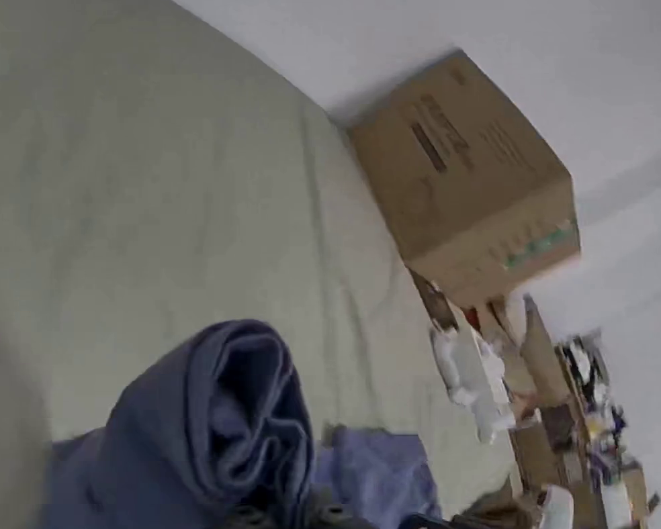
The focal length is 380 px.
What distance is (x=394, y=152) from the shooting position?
1.15 m

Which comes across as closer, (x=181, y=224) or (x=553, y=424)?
(x=181, y=224)

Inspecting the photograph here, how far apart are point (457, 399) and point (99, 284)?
0.76 metres

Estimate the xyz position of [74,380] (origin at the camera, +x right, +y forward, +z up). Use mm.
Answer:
(-183, 223, -78)

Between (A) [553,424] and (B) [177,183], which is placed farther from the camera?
(A) [553,424]

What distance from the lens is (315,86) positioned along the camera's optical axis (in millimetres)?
1145

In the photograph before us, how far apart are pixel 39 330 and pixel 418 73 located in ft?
4.26

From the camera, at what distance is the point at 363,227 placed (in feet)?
2.86

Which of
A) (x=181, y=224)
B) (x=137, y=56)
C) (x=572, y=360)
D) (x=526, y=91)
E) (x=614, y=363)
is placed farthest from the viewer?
(x=614, y=363)

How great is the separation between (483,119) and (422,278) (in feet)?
1.60

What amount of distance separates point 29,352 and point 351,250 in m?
0.60

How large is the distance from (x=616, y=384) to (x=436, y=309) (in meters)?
2.50

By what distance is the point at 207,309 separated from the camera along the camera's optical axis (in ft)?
1.21

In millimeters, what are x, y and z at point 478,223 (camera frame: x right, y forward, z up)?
(367, 917, 111)

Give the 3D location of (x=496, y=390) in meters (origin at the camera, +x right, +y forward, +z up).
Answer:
(0.455, 0.935, -0.320)

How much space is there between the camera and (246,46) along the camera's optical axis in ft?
3.17

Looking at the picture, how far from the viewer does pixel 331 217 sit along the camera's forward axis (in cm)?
74.9

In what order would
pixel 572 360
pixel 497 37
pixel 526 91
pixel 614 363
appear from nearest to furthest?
1. pixel 497 37
2. pixel 526 91
3. pixel 572 360
4. pixel 614 363

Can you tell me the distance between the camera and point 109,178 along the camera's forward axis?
1.150 ft

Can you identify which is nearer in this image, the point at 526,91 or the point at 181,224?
the point at 181,224

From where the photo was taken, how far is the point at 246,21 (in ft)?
2.97

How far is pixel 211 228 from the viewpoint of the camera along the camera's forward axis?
44.0 cm

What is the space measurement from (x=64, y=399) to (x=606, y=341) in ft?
11.10
